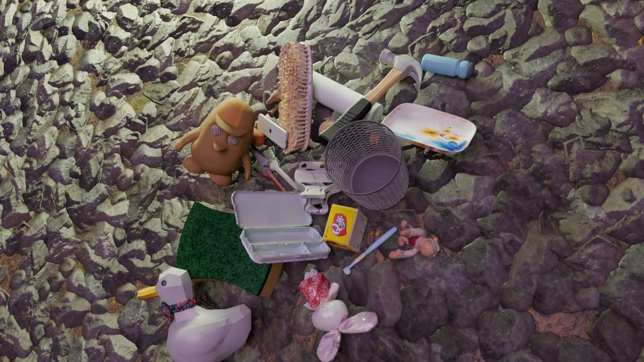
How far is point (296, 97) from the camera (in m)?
1.10
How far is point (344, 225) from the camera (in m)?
0.99
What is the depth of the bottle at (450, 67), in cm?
109.0
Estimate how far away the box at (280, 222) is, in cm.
103.1
